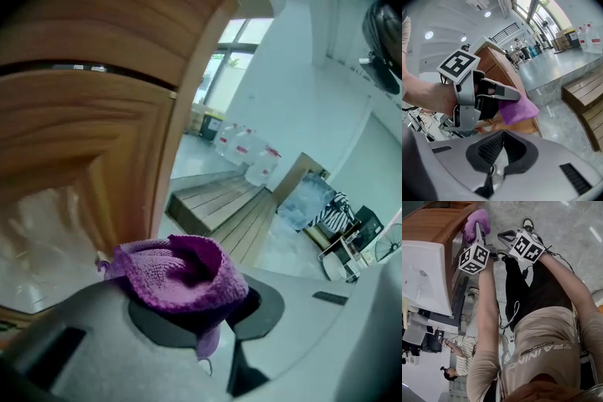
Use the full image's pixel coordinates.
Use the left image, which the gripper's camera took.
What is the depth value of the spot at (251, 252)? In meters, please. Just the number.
0.771
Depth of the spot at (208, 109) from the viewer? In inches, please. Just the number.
94.9
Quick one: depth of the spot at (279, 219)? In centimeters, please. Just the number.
157.2
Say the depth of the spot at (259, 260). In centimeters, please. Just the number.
87.7
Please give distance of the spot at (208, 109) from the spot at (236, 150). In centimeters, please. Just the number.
169.7
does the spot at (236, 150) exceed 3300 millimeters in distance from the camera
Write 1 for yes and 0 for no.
0
